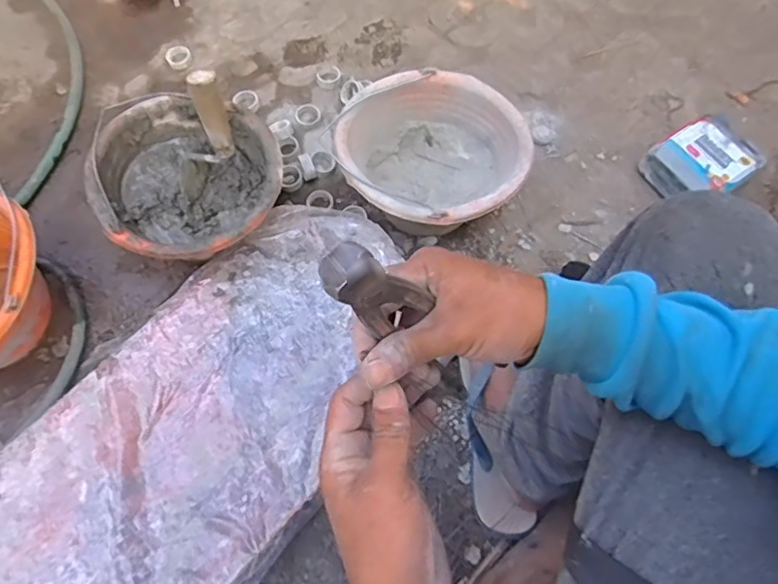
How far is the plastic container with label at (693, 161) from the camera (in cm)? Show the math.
Endpoints: (657, 192), (742, 139)
True size ≈ 16.5 cm
Size in the image = √((742 - 657)² + (192 - 139)²) = 100 px
Focal length ≈ 580 px
Depth = focal length × true size / size in the image = 580 × 16.5 / 100 = 95.7 cm
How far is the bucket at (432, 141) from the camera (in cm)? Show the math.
Endpoints: (332, 151), (533, 151)
True size ≈ 29.6 cm
Size in the image = 533 - 332 = 201 px
Depth = focal length × true size / size in the image = 580 × 29.6 / 201 = 85.4 cm
